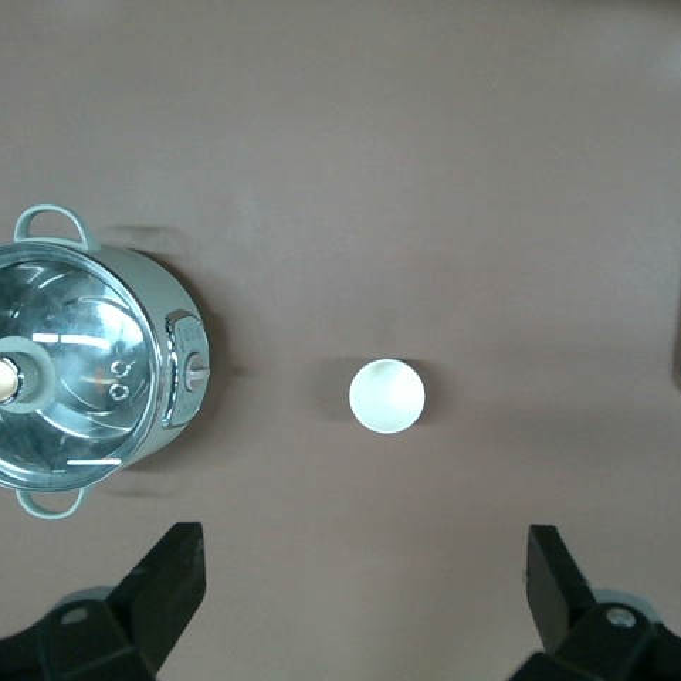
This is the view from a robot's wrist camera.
the white cup at (388, 389) width (real) - 77 mm
